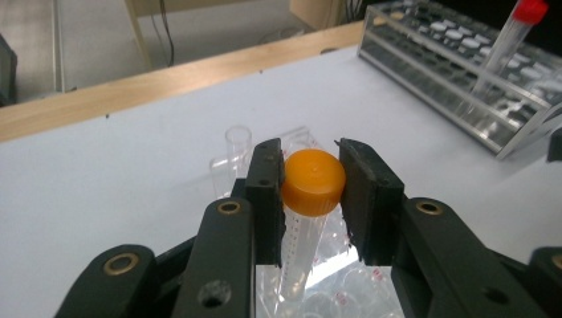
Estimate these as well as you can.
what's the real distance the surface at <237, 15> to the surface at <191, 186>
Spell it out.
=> two hundred twenty centimetres
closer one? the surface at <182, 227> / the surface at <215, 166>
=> the surface at <182, 227>
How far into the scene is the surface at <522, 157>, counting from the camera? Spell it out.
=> thirty-one centimetres
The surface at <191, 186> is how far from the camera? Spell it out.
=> twenty-six centimetres
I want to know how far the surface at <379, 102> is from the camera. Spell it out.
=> thirty-six centimetres
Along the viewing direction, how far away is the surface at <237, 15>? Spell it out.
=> two hundred fifteen centimetres
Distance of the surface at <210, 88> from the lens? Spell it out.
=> thirty-seven centimetres
